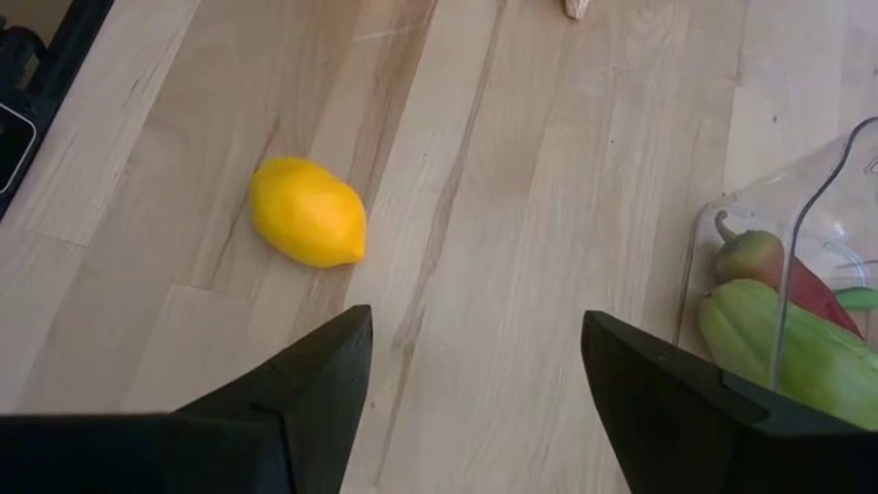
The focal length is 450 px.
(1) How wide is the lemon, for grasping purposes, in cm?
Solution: Roughly 5.6cm.
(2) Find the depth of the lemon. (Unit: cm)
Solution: Roughly 21.9cm.
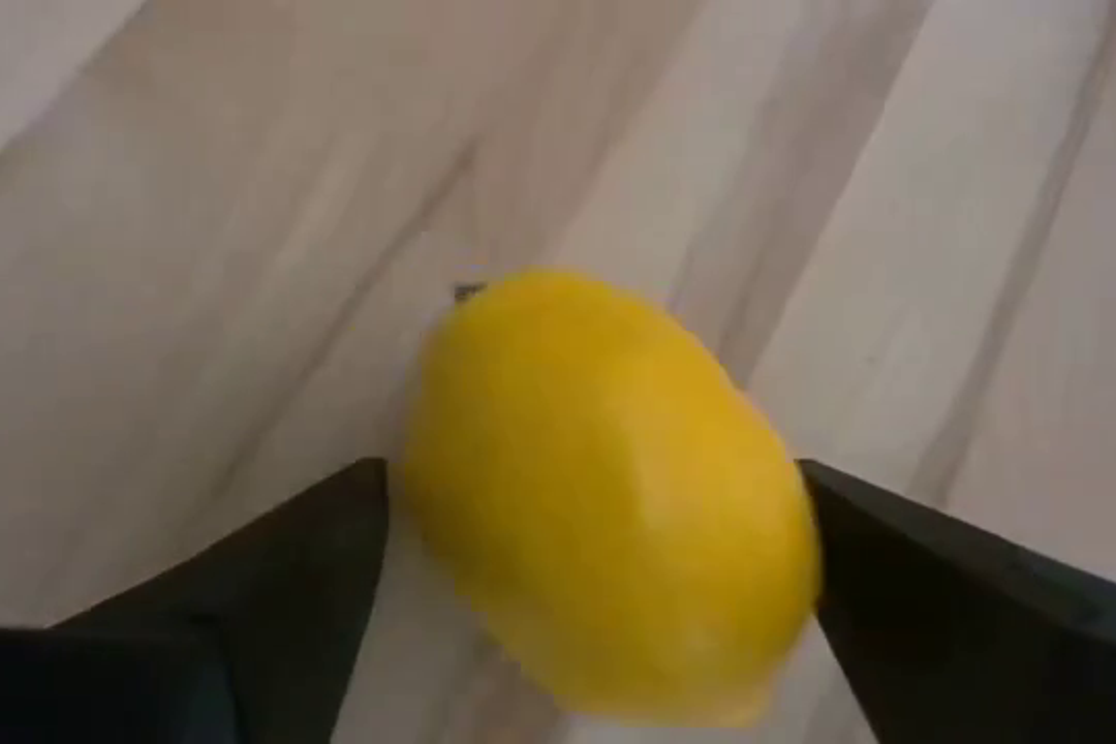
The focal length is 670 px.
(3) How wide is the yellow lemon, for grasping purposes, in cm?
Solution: Roughly 4.6cm.
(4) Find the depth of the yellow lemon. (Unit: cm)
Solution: Roughly 7.8cm.
